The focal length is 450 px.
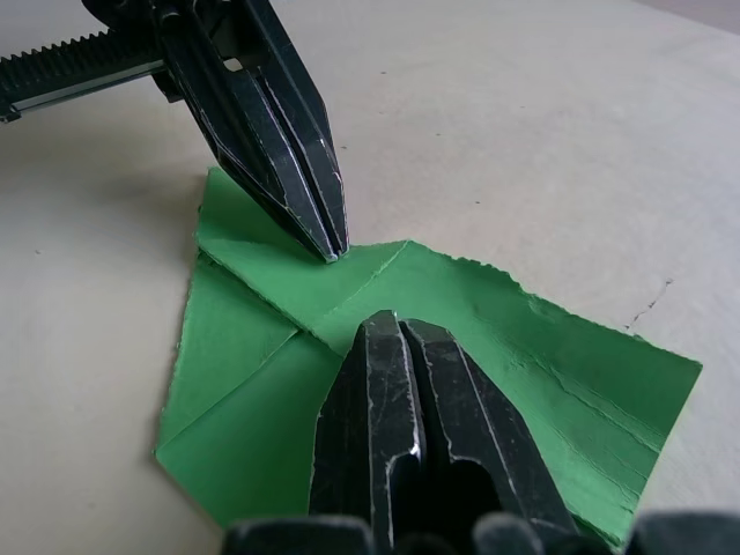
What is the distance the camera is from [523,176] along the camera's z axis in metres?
0.157

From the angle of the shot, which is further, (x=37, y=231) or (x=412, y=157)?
(x=412, y=157)

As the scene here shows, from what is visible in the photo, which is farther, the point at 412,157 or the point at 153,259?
the point at 412,157

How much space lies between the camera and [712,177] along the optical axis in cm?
15.9

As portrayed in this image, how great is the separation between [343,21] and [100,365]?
0.707ft

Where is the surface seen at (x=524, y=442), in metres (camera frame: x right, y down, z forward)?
(0.022, 0.023, 0.063)

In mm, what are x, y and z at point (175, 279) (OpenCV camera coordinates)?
(-53, 1, 124)

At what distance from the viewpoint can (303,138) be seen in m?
0.119

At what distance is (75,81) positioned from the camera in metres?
0.112

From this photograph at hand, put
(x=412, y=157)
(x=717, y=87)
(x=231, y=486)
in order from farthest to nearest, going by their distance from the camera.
(x=717, y=87)
(x=412, y=157)
(x=231, y=486)

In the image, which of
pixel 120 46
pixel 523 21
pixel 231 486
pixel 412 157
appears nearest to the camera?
pixel 231 486

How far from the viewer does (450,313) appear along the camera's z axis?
0.117m

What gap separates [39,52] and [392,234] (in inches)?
3.99

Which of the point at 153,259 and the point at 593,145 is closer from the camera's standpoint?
the point at 153,259

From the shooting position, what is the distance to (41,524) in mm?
83

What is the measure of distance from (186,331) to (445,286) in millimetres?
67

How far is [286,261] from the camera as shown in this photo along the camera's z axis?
0.126 metres

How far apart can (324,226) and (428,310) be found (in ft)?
0.116

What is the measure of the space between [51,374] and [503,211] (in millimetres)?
131

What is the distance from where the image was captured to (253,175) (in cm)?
11.6

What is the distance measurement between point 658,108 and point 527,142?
0.068 m

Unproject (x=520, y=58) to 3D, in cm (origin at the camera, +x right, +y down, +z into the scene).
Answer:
(7.3, -10.5, 21.8)

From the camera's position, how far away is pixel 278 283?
120mm
